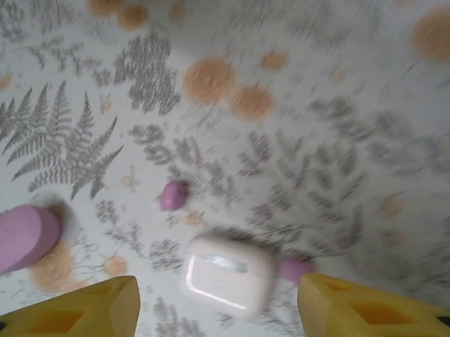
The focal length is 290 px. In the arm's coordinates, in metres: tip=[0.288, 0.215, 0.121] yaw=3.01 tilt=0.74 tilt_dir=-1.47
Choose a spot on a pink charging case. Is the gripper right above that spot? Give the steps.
Pink charging case: pixel (24, 234)
Spot straight below the gripper: (247, 274)
Offset right in the image ≈ -0.163 m
Offset up in the image ≈ 0.030 m
Image right, in the arm's axes = (cos(yaw), sin(yaw)) = (cos(3.01), sin(3.01)) = (-0.991, 0.131)
Image up, in the arm's axes = (-sin(yaw), cos(yaw)) = (-0.131, -0.991)
Move = offset right × image right + offset up × image up = -0.163 × (-0.991, 0.131) + 0.030 × (-0.131, -0.991) = (0.158, -0.051) m
Target = tip + move = (0.288, 0.215) + (0.158, -0.051) = (0.446, 0.164) m
Length of the move = √(0.158² + (-0.051)²) = 0.166 m
Lined up (within 0.02 m)? 0.166 ≥ 0.02, so no
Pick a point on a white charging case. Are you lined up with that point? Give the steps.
White charging case: pixel (229, 275)
Spot straight below the gripper: (247, 274)
Offset right in the image ≈ -0.011 m
Offset up in the image ≈ 0.000 m
Image right, in the arm's axes = (cos(yaw), sin(yaw)) = (cos(3.01), sin(3.01)) = (-0.991, 0.131)
Image up, in the arm's axes = (-sin(yaw), cos(yaw)) = (-0.131, -0.991)
Move = offset right × image right + offset up × image up = -0.011 × (-0.991, 0.131) + 0.000 × (-0.131, -0.991) = (0.011, -0.001) m
Target = tip + move = (0.288, 0.215) + (0.011, -0.001) = (0.299, 0.214) m
Length of the move = √(0.011² + (-0.001)²) = 0.011 m
Lined up (within 0.02 m)? 0.011 < 0.02, so yes
